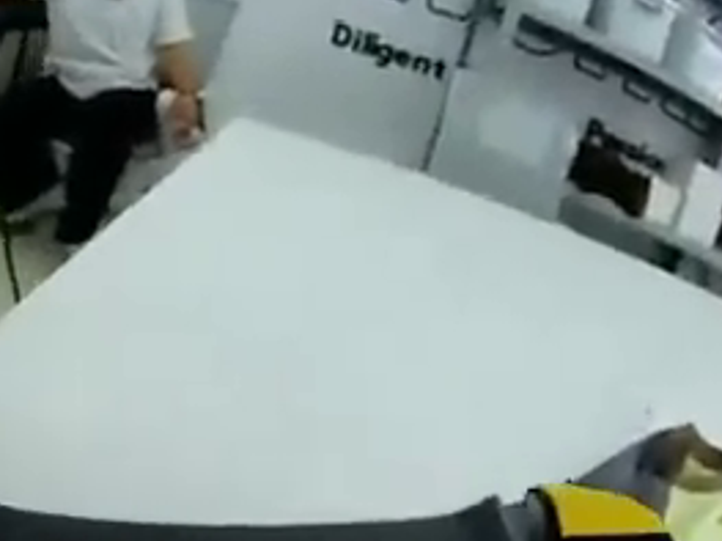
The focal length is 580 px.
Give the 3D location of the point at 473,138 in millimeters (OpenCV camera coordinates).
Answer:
(365, -397, 1773)

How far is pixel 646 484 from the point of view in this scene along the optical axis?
1.118 ft

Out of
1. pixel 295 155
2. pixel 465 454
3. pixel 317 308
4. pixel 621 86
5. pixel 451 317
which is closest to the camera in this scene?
pixel 465 454

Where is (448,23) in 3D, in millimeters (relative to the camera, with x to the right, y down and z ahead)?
(441, -1064, 2415)

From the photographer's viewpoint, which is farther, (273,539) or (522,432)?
(522,432)

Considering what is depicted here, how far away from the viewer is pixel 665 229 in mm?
2152

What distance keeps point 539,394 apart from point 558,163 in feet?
4.968

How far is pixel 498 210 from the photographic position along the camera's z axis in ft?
3.161

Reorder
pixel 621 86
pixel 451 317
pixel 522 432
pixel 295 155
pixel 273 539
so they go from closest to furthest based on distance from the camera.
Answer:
pixel 273 539, pixel 522 432, pixel 451 317, pixel 295 155, pixel 621 86

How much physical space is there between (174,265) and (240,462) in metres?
0.193

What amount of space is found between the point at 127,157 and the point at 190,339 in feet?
5.174

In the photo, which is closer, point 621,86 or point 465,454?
point 465,454

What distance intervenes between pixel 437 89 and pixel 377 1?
46.7 centimetres

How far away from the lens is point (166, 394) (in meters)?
0.280

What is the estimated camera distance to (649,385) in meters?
0.528

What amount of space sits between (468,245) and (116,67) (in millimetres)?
1354

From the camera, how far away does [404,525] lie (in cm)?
25.9

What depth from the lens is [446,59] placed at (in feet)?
8.125

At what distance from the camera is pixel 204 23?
180.7 centimetres

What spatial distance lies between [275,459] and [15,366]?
0.138 m

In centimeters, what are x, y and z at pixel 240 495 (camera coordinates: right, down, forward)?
(-4.9, 10.0, 24.1)

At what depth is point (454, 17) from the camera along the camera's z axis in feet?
7.899
